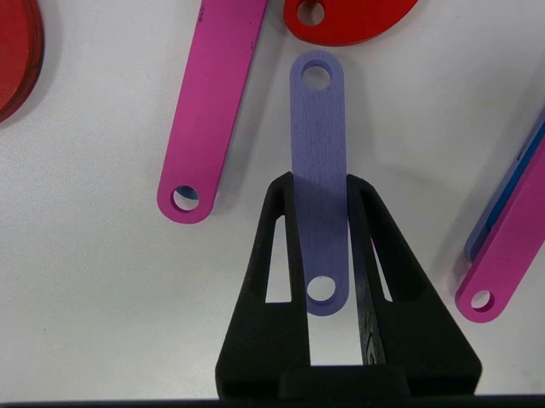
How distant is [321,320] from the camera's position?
0.502ft

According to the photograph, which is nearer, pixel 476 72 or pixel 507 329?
pixel 476 72

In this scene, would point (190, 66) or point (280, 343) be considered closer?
point (280, 343)

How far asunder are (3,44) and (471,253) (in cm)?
18.4

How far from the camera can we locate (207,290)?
0.492 feet

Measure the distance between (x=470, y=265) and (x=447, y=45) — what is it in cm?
8.8

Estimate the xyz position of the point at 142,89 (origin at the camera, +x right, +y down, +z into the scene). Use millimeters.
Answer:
(-46, -41, 133)

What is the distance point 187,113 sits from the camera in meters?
0.12

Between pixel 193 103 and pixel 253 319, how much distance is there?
0.258ft

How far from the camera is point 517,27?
5.03 inches

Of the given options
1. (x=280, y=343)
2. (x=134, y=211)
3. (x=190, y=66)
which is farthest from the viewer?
(x=134, y=211)

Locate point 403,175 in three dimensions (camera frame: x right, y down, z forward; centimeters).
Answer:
(5.1, -1.1, 14.0)

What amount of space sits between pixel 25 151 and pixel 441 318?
0.15m

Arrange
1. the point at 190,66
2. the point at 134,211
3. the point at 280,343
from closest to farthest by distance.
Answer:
the point at 280,343 → the point at 190,66 → the point at 134,211

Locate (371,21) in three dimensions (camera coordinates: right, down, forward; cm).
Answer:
(3.3, -6.2, 12.1)

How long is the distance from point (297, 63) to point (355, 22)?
25 mm

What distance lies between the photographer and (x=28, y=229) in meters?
0.14

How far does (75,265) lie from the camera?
14.7 cm

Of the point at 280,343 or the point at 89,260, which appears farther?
the point at 89,260

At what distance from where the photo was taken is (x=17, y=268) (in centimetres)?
14.7

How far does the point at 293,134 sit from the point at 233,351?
0.07 meters

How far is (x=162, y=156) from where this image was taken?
13.8cm

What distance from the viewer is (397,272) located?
89 millimetres
